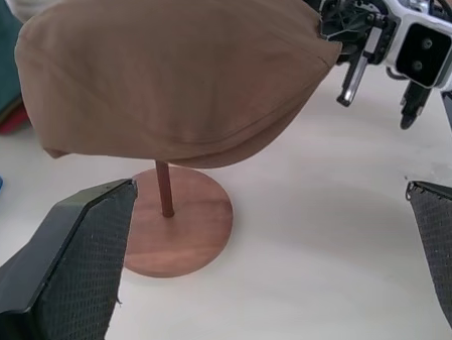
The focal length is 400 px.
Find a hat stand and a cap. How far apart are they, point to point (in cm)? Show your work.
Hat stand: pixel (181, 217), depth ≈ 42.9 cm
Cap: pixel (177, 58), depth ≈ 24.0 cm
Offset in the image plane ≈ 12.5 cm
Depth offset = 42.9 − 24.0 = 18.9 cm
Total distance = √(offset in the image plane² + depth offset²) = √(12.5² + 18.9²) = 22.7 cm
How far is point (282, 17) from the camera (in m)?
0.262
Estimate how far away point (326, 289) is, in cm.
39.0
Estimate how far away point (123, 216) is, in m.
0.096
